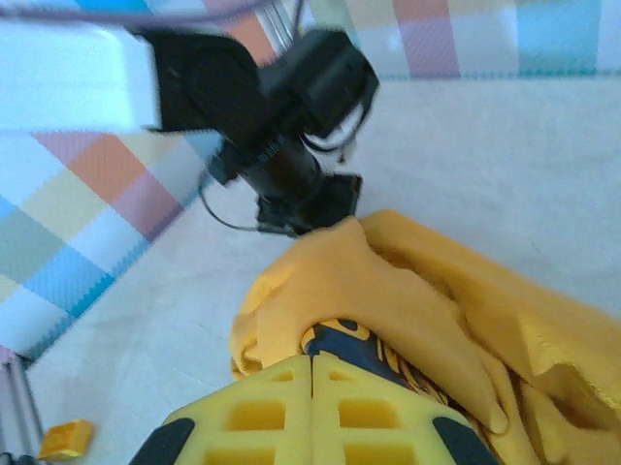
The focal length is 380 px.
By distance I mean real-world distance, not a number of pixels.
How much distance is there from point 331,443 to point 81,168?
2.118 feet

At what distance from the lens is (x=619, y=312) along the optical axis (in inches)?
10.78

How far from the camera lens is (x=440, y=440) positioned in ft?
0.186

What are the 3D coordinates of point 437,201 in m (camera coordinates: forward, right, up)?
(0.420, 0.145, 0.036)

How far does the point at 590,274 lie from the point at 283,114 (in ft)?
0.884

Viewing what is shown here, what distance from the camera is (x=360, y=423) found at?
0.236 feet

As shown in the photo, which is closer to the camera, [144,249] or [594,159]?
[594,159]

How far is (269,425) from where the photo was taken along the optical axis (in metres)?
0.072

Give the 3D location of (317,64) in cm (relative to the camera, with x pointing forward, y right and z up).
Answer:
(26.5, 0.8, 11.8)

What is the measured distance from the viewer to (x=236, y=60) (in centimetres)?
22.6

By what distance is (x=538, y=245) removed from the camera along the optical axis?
0.334m

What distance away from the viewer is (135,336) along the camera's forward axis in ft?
1.617

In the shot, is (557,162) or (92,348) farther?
(92,348)

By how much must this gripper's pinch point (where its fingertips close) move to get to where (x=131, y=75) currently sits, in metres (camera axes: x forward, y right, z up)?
(0.108, -0.094, 0.119)

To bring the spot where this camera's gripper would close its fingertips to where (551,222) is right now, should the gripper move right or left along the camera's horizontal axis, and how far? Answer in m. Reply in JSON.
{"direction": "right", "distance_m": 0.222}

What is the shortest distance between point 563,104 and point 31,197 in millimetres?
708

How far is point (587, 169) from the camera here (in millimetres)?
362

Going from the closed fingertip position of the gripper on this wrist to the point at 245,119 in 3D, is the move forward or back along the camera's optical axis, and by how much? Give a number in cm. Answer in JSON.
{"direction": "forward", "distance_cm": 15.2}

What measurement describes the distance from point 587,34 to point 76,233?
748 mm

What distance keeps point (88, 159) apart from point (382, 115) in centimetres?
45.7

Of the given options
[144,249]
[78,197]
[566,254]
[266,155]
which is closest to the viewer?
[266,155]

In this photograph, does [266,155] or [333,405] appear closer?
[333,405]

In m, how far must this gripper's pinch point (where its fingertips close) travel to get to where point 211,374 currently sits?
0.342

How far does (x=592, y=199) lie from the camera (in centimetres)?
34.0

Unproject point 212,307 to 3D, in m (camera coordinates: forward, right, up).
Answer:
(0.465, -0.115, -0.090)

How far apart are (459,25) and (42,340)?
0.797 meters

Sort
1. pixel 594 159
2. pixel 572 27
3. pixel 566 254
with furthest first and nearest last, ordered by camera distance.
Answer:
pixel 572 27, pixel 594 159, pixel 566 254
